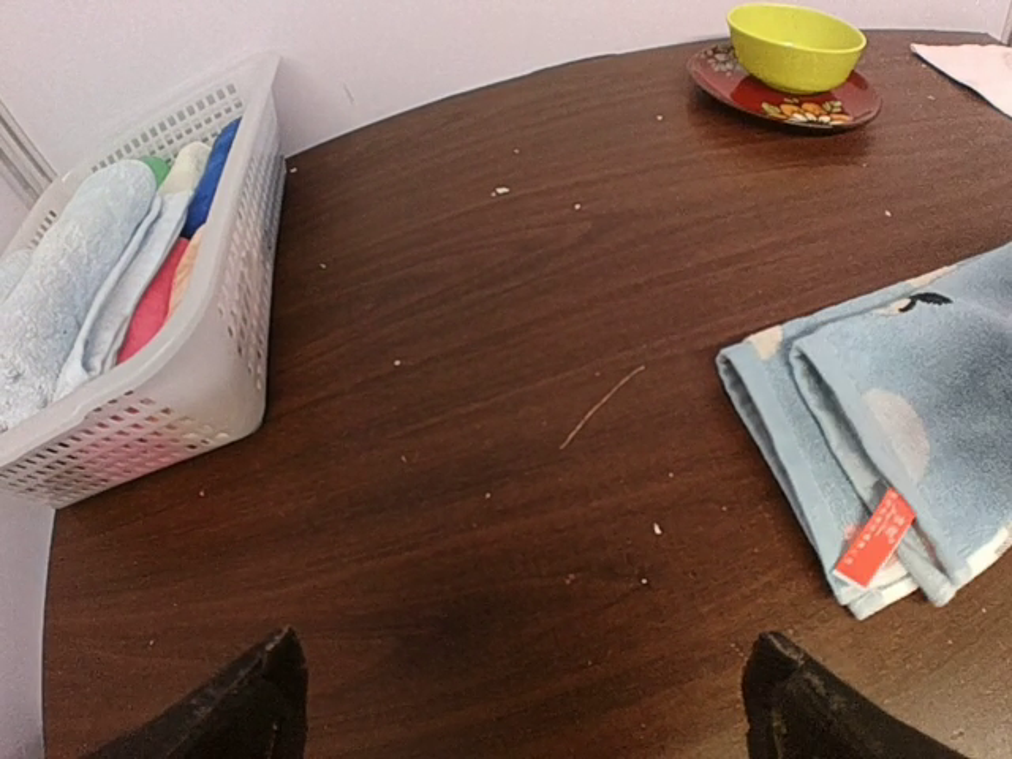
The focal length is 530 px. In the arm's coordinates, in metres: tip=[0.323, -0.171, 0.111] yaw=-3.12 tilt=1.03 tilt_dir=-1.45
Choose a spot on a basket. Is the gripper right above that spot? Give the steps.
Basket: pixel (173, 380)
Going straight down, the gripper lands at: (570, 692)
Offset right in the image ≈ -0.150 m
Offset up in the image ≈ 0.101 m
Image right, in the arm's axes = (cos(yaw), sin(yaw)) = (cos(-3.12), sin(-3.12)) = (-1.000, -0.022)
Image up, in the arm's axes = (-sin(yaw), cos(yaw)) = (0.022, -1.000)
Move = offset right × image right + offset up × image up = -0.150 × (-1.000, -0.022) + 0.101 × (0.022, -1.000) = (0.152, -0.098) m
New position = tip + move = (0.323, -0.171) + (0.152, -0.098) = (0.475, -0.269) m
Distance to move = √(0.152² + (-0.098)²) = 0.181 m
Lined up (within 0.02 m)? 0.181 ≥ 0.02, so no
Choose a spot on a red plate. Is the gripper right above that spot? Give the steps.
Red plate: pixel (791, 111)
Going straight down, the gripper lands at: (570, 692)
Offset right in the image ≈ 0.190 m
Offset up in the image ≈ 0.350 m
Image right, in the arm's axes = (cos(yaw), sin(yaw)) = (cos(-3.12), sin(-3.12)) = (-1.000, -0.022)
Image up, in the arm's axes = (-sin(yaw), cos(yaw)) = (0.022, -1.000)
Move = offset right × image right + offset up × image up = 0.190 × (-1.000, -0.022) + 0.350 × (0.022, -1.000) = (-0.182, -0.354) m
New position = tip + move = (0.323, -0.171) + (-0.182, -0.354) = (0.141, -0.525) m
Distance to move = √((-0.182)² + (-0.354)²) = 0.398 m
Lined up (within 0.02 m)? 0.398 ≥ 0.02, so no
